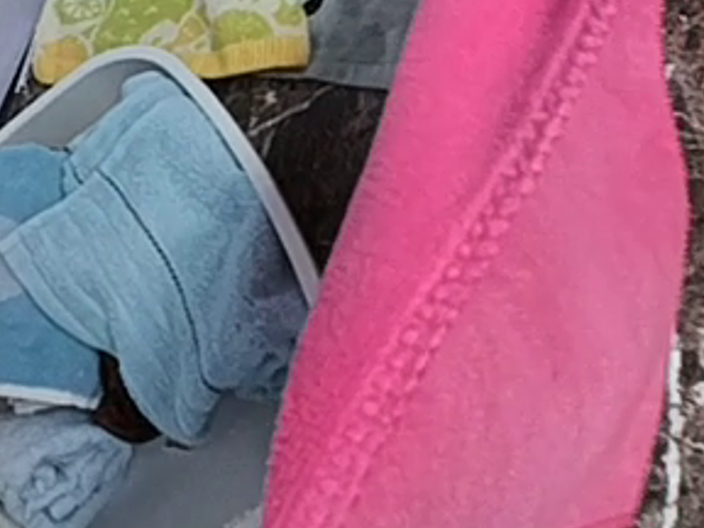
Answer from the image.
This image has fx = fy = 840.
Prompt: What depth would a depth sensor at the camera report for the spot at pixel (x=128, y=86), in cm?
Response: Approximately 41.2 cm

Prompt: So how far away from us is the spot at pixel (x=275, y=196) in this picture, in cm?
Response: Approximately 36.8 cm

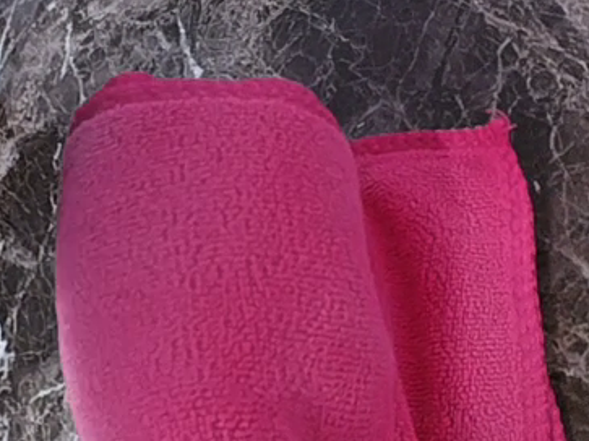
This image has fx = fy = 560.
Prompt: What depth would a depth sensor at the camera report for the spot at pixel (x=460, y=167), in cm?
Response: Approximately 13.4 cm

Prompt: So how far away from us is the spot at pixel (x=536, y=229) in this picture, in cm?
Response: Approximately 12.7 cm

